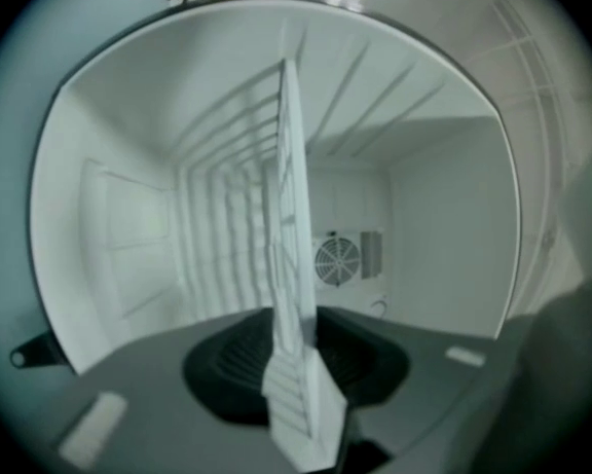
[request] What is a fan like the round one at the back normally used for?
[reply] Moving air
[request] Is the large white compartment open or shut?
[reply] Open
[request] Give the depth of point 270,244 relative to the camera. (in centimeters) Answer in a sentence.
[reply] It's 23.7 cm away.
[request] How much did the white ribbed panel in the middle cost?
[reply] Can't tell from the photo
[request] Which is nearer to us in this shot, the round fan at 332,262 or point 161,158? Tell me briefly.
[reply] Closer: point 161,158
